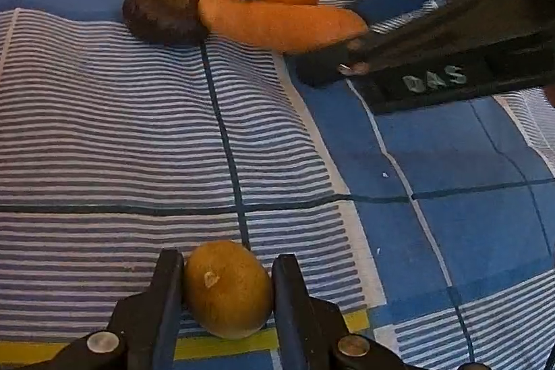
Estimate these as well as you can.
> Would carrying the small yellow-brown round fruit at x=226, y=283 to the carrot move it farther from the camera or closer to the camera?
farther
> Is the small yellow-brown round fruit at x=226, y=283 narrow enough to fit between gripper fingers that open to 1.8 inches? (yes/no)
Yes
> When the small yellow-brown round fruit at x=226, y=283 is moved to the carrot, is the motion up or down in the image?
up
